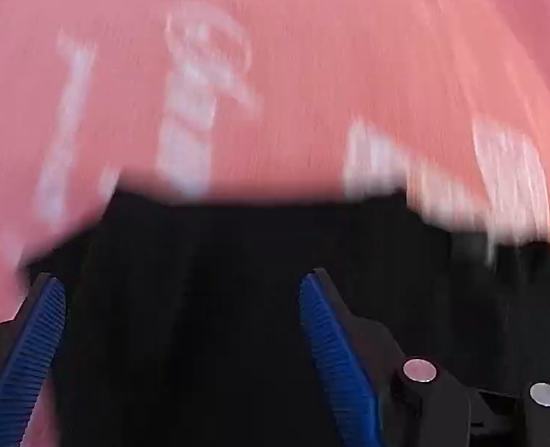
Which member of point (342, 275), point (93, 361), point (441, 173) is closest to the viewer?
point (93, 361)

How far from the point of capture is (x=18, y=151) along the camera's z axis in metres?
0.174

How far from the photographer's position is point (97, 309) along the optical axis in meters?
0.152

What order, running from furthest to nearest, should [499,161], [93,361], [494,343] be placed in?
1. [499,161]
2. [494,343]
3. [93,361]

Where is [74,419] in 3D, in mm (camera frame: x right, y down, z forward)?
(-65, 70, 137)

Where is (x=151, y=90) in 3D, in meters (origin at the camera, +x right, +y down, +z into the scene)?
(-0.058, -0.064, 0.207)

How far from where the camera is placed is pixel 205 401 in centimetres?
15.8

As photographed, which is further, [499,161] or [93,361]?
[499,161]

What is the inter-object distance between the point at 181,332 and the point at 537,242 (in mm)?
245

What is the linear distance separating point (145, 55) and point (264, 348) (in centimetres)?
15.1

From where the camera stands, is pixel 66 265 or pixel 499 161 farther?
pixel 499 161

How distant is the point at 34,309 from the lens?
9.0 cm

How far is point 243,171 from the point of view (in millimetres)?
208

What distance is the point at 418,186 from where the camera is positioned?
0.814 feet

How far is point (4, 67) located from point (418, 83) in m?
0.252

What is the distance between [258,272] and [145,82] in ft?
0.349

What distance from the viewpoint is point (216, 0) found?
246 mm

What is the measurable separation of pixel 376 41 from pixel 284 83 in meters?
0.094

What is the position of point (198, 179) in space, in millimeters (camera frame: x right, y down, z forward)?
(-33, -19, 199)

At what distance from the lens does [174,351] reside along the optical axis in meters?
0.159

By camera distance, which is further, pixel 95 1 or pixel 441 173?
pixel 441 173

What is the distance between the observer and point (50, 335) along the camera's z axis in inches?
3.80

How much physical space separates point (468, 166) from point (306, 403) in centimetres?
18.6
